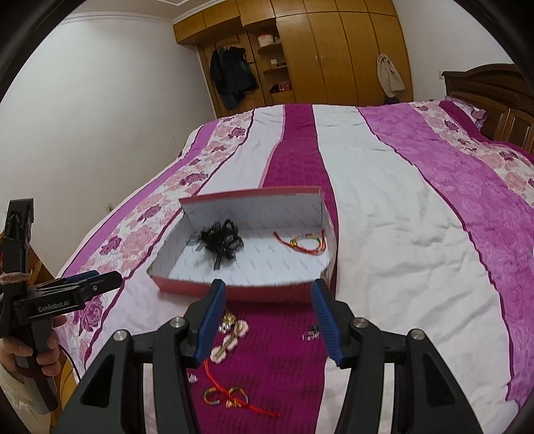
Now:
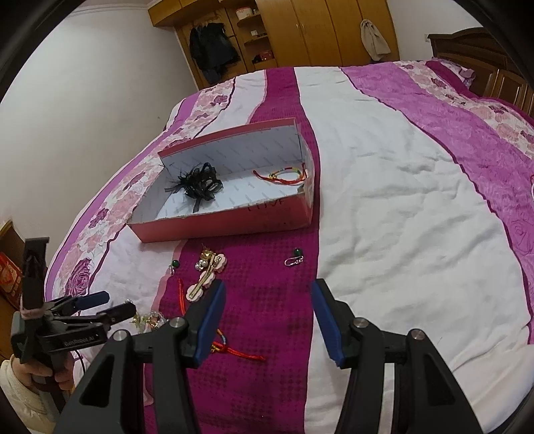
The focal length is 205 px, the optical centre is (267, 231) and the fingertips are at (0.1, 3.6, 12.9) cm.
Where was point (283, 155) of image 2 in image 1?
[304, 219]
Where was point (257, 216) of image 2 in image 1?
[281, 293]
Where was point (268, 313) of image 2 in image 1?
[286, 380]
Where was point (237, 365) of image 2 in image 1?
[256, 418]
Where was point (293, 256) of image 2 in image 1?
[310, 331]
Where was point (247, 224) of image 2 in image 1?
[270, 297]
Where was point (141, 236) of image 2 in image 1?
[160, 285]
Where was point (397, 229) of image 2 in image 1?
[404, 309]
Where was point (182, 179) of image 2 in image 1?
[204, 233]
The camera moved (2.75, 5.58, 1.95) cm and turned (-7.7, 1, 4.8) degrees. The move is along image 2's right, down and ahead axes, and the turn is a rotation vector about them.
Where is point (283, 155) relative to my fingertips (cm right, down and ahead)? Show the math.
In image 1: (304, 219)
Lens distortion: too large to triangulate
Depth ≈ 33.3 cm
Right of the camera ≈ 2.8 cm
Down from the camera ≈ -13.0 cm
From the fingertips = (right, down, depth) − fingertips = (2.8, -13.0, 33.3) − (0.1, 3.6, 12.9) = (2.7, -16.6, 20.4) cm
Would closing now pinch that exact spot? no
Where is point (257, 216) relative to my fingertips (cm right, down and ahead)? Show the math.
In image 1: (281, 293)
Lens distortion: small
With the camera's turn undone = (281, 293) rotated by (7.7, -1, -4.8) degrees = (281, 263)
Parallax in y = 263 − 216 = 47 px
Pixels from centre = 263 − 231 = 32 px
Depth = (focal length × move down − pixels from centre × move ahead) / parallax = (205 × 5.58 − 32 × 1.95) / 47 = (1143.9 − 62.4) / 47 = 1081.5 / 47 = 23.0 cm
Right of the camera = (x − centre x) × depth / focal length = (257 − 267) × 23.0 / 205 = -1.1 cm
Down from the camera = (y − centre y) × depth / focal length = (216 − 231) × 23.0 / 205 = -1.7 cm
From the fingertips = (right, down, depth) − fingertips = (-1.1, -1.7, 23.0) − (0.1, 3.6, 12.9) = (-1.2, -5.3, 10.1) cm
Would closing now pinch that exact spot? no
